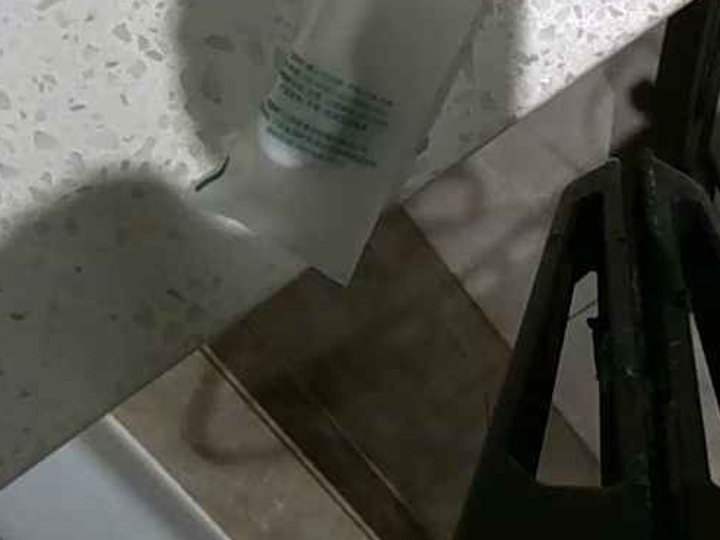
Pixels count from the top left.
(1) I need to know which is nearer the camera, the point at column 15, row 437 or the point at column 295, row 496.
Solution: point at column 15, row 437
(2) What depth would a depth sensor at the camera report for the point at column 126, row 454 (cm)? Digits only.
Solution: 51.9
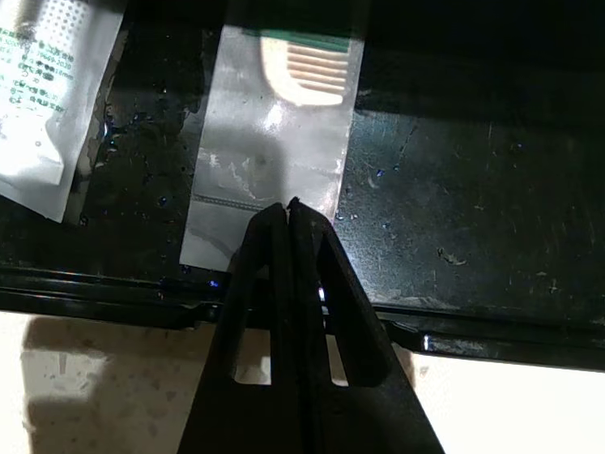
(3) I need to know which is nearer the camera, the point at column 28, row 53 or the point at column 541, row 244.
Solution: point at column 28, row 53
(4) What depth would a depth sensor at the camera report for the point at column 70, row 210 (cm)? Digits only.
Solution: 14.1
